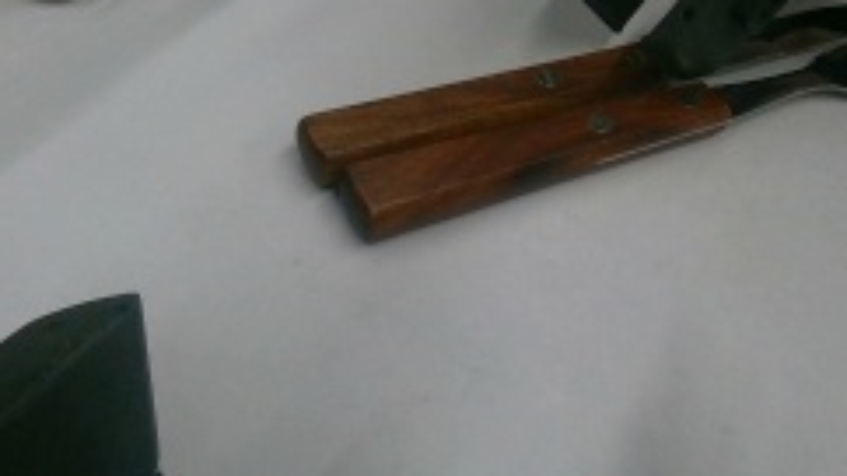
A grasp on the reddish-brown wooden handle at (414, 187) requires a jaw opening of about 15 millimetres.
